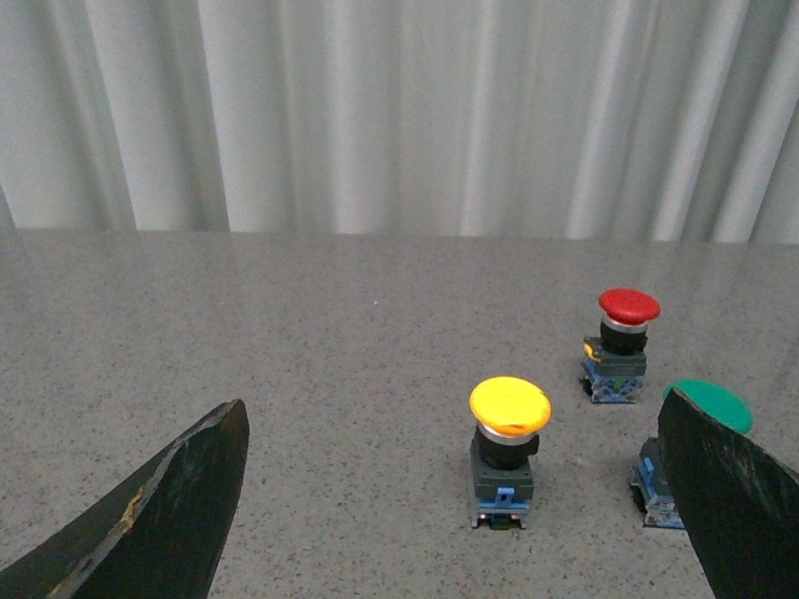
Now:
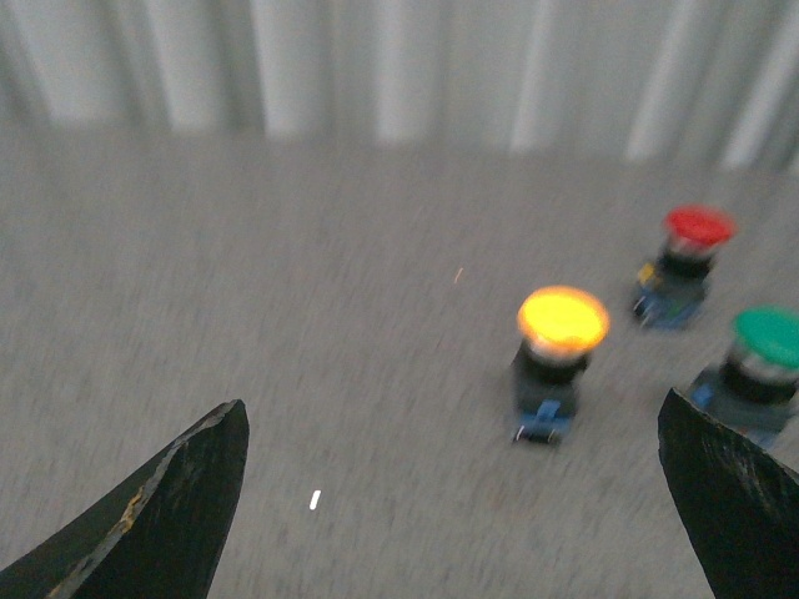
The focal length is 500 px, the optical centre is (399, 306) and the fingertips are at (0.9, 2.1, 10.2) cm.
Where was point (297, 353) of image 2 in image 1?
[262, 452]
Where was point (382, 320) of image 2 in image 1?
[344, 412]
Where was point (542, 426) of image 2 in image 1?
[501, 512]
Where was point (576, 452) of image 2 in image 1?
[536, 535]
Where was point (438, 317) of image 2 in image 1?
[398, 407]
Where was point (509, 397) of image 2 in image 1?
[469, 485]
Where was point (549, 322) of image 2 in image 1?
[497, 411]
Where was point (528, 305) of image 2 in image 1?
[476, 395]
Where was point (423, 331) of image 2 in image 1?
[385, 422]
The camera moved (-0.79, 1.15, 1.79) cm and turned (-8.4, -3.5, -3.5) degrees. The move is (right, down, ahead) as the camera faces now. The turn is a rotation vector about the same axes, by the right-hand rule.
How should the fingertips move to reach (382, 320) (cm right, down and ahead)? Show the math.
In image 1: (344, 412)
Lens distortion: small, but the point shifts too little to triangulate reliably
Estimated depth ~ 33.8 cm
Right of the camera = (x - centre x) * depth / focal length = (382 - 399) * 33.8 / 500 = -1.1 cm
Down from the camera = (y - centre y) * depth / focal length = (320 - 306) * 33.8 / 500 = 0.9 cm
Offset = (right, down, depth) - fingertips = (-1.1, 0.9, 33.8) - (0.9, 2.1, 10.2) = (-2.0, -1.2, 23.6) cm
Between the fingers? no
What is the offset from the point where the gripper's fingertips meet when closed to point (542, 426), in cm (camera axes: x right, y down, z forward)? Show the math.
In image 1: (501, 512)
Lens distortion: small
Without the rotation = (501, 512) rotated by (8.4, 3.5, 3.5) degrees = (517, 439)
Parallax in x = 517 - 542 = -25 px
Pixels from centre = 517 - 399 = 118 px
Depth = (focal length * move right - pixels from centre * move ahead) / parallax = (500 * (-0.79) - 118 * 1.79) / (-25) = (-395 - 211.22) / (-25) = -606.22 / (-25) = 24.2 cm
Right of the camera = (x - centre x) * depth / focal length = (542 - 399) * 24.2 / 500 = 6.9 cm
Down from the camera = (y - centre y) * depth / focal length = (426 - 306) * 24.2 / 500 = 5.8 cm
Offset = (right, down, depth) - fingertips = (6.9, 5.8, 24.2) - (0.9, 2.1, 10.2) = (6.0, 3.7, 14.0) cm
Between the fingers? no
